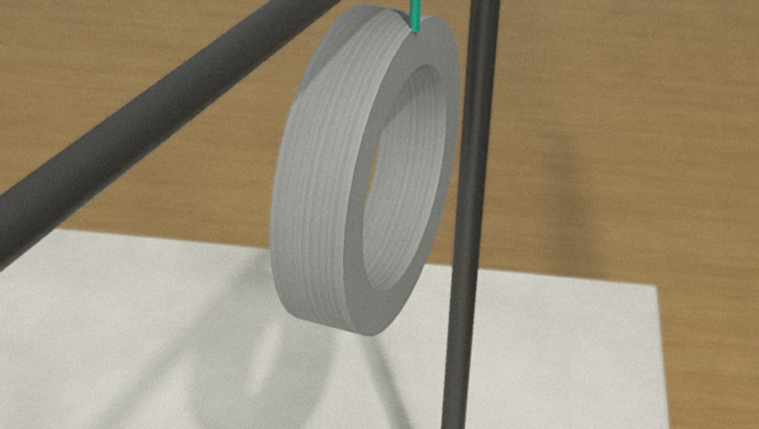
The 3D distance between the spot at <714, 36> and the spot at <754, 314> comes to 1.24 m.
The camera depth at the spot at <703, 25> is 3.40 m.
The distance from the camera to the spot at <714, 36> is 3.34 m.
The distance from the camera to the spot at <464, 221> comes out to 0.51 m.
